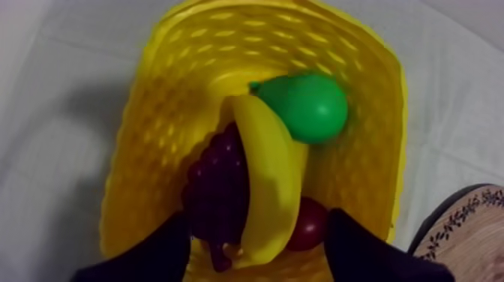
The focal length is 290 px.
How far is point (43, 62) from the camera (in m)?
0.294
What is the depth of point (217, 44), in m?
0.253
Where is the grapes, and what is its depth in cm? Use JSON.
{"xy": [217, 187], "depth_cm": 23.0}
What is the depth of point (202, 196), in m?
0.228
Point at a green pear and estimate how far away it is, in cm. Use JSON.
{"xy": [311, 106], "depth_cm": 24.2}
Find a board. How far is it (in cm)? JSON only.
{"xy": [465, 232], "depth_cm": 28.2}
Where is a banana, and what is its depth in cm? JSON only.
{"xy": [266, 173], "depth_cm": 21.7}
